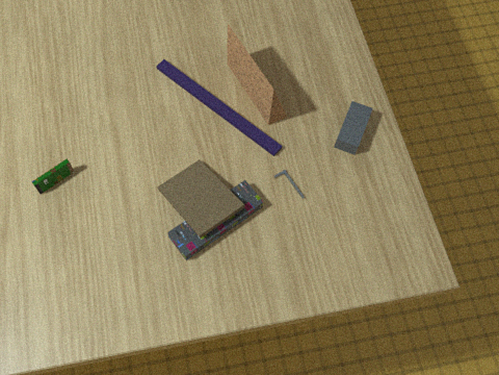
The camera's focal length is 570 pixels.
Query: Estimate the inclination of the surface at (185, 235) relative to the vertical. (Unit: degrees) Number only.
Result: 90
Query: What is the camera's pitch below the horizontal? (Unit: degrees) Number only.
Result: 65
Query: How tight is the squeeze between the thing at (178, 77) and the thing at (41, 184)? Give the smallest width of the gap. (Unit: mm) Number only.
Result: 221
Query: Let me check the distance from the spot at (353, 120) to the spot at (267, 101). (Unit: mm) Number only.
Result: 139
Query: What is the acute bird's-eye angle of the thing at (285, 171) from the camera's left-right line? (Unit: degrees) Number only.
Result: 58
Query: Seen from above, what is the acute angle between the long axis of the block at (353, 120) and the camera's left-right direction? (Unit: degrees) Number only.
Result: 68
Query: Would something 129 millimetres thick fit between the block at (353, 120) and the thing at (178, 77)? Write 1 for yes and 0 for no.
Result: 0
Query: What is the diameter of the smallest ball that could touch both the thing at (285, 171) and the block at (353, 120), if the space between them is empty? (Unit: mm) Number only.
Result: 88
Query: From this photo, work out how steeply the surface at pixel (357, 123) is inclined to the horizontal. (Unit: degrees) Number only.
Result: 0
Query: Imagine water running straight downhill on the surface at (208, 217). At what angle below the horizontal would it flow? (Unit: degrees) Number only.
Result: 15
